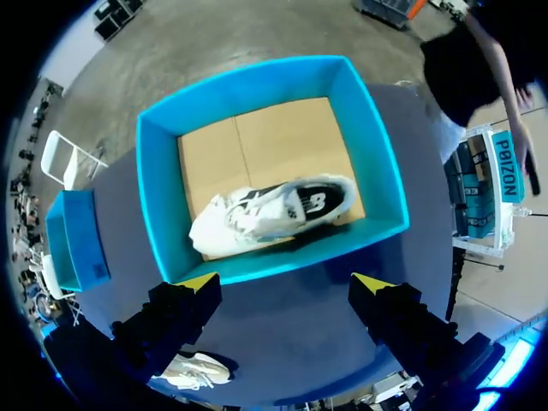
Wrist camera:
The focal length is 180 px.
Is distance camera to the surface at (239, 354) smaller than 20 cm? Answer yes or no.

no

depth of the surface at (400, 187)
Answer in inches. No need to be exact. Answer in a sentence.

Seen from the camera, the surface at (400, 187) lies at a depth of 9 in.

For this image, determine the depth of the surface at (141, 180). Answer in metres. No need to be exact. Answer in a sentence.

The range from the camera to the surface at (141, 180) is 0.21 m.

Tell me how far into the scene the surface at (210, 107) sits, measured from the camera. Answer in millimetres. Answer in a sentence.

The estimated depth of the surface at (210, 107) from the camera is 277 mm.

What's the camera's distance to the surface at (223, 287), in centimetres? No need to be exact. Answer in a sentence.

The surface at (223, 287) lies at roughly 35 cm from the camera.

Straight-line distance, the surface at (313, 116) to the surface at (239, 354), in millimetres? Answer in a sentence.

The segment joining the surface at (313, 116) and the surface at (239, 354) has a length of 619 mm.

